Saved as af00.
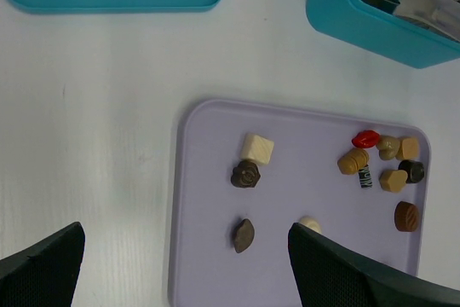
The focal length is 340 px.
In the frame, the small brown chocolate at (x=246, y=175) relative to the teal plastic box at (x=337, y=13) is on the left.
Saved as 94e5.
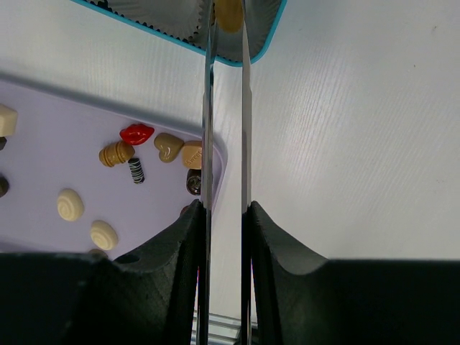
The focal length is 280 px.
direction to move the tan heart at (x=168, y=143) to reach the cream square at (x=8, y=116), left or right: left
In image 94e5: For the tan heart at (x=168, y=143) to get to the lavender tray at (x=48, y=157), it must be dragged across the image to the left.
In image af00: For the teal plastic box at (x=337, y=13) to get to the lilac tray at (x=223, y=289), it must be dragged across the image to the left.
